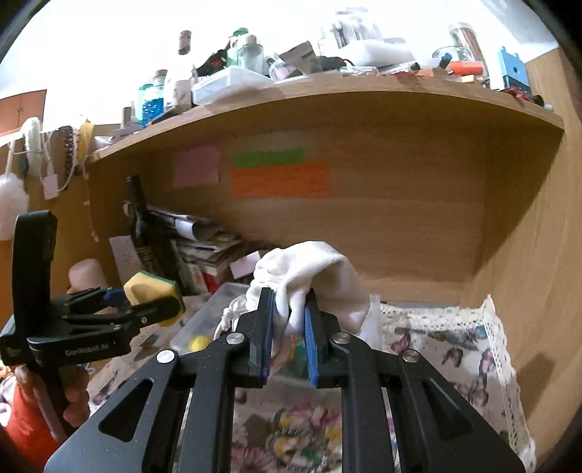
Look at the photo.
- Guess how far the spot at pixel 312,177 is from the lens. (Unit: inches)
= 16
- Measure how far the spot at pixel 312,177 and the spot at pixel 466,236 are from each other. (Unit: inches)
= 13
- What is the depth value of the spot at pixel 394,263? (Unit: inches)
= 16
- the spot at pixel 152,353 vs the spot at pixel 240,312, which is further away
= spot at pixel 152,353
